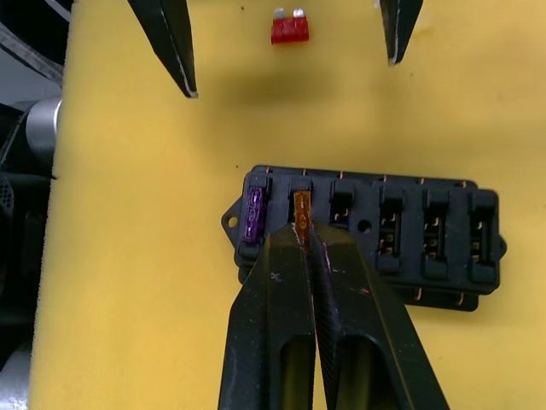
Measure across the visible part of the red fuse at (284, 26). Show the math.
Actual size ≈ 1.7 cm
Edge pixels: (272, 26), (308, 26)
Size in pixels = 308 − 272 = 36 px
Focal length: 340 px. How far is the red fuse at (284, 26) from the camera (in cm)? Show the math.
Depth = focal length × actual size / size in pixels = 340 × 1.7 / 36 = 16.1 cm
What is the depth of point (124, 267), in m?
0.146
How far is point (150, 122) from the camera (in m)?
0.159
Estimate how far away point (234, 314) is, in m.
0.063
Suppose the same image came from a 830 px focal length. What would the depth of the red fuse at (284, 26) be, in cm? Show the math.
Depth = focal length × actual size / size in pixels = 830 × 1.7 / 36 = 39.2 cm
